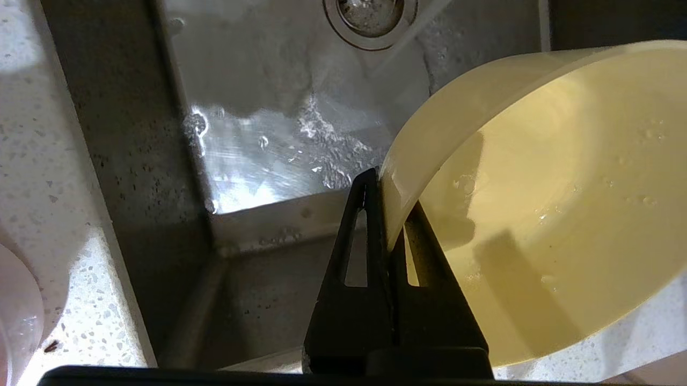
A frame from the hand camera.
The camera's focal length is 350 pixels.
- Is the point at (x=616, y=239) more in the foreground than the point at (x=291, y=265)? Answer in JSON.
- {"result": true}
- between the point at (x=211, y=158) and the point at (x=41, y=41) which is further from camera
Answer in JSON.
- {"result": "point at (x=211, y=158)"}
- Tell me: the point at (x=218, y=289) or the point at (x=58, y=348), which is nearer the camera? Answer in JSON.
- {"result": "point at (x=58, y=348)"}
